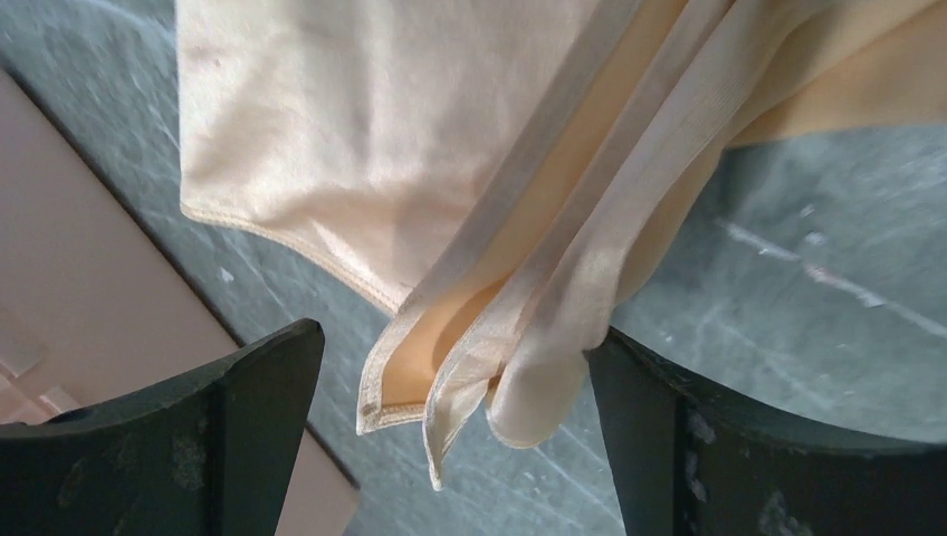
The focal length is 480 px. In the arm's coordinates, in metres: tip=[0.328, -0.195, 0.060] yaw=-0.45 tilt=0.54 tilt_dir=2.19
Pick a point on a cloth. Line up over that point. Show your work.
Cloth: at (468, 145)
Where the gripper would land: (452, 327)
Offset right in the picture ≈ -0.017 m, ignoring height (the point only appears right of the landing spot because of the viewpoint)
Offset up in the picture ≈ 0.040 m
Picture right, in the arm's axes = (cos(yaw), sin(yaw)) = (cos(-0.45), sin(-0.45)) = (0.900, -0.435)
Picture up, in the arm's axes = (-sin(yaw), cos(yaw)) = (0.435, 0.900)
Move = offset right * picture right + offset up * picture up = -0.017 * (0.900, -0.435) + 0.040 * (0.435, 0.900) = (0.002, 0.043) m
Goal = tip + move = (0.328, -0.195) + (0.002, 0.043) = (0.330, -0.152) m
Distance to move = sqrt(0.002^2 + 0.043^2) = 0.043 m
Lined up before moving (within 0.02 m)? 0.043 >= 0.02, so no
